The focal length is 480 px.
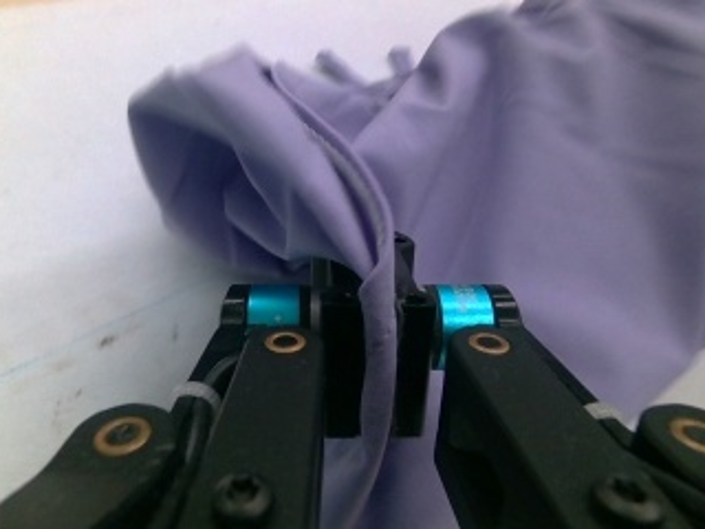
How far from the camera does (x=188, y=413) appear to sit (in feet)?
0.211

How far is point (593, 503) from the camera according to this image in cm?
4.9

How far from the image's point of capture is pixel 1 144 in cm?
16.7

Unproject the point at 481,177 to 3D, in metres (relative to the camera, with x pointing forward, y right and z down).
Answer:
(0.171, 0.044, -0.030)

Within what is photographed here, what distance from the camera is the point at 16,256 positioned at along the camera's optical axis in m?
0.138

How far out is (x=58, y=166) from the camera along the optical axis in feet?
0.542

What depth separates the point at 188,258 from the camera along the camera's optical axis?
0.151 meters

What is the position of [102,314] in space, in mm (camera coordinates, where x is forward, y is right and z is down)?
(132, -72, 14)

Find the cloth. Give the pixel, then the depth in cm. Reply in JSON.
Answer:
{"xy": [380, 331], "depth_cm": 8.6}

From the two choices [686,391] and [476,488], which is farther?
[686,391]

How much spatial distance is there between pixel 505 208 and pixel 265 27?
0.182 metres

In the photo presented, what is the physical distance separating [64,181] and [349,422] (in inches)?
5.40

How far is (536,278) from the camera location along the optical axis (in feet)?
0.521

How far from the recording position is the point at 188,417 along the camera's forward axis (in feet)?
0.208

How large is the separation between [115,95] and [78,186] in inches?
2.36

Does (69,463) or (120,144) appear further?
(120,144)

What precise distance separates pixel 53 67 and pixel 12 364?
0.496 feet

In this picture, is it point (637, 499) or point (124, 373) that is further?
point (124, 373)
